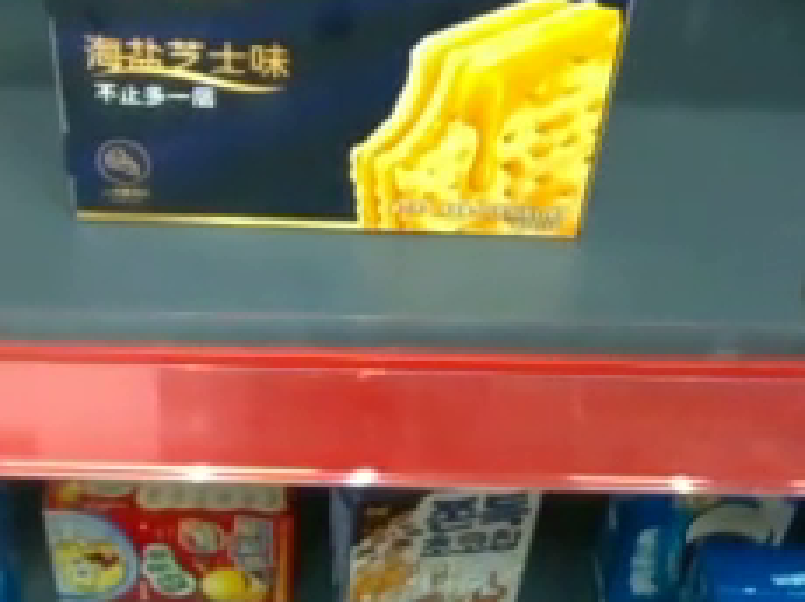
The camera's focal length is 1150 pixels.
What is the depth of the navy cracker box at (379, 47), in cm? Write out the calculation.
Physical span ≈ 15.2 cm
Edges: (52, 35), (619, 56)
Span in the image = √((619 − 52)² + (56 − 35)²) = 567 px
Distance = focal length × physical span / span in the image = 1150 × 15.2 / 567 = 30.8 cm
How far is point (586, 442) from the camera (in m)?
0.315
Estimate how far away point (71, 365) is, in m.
0.312
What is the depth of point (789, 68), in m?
0.435
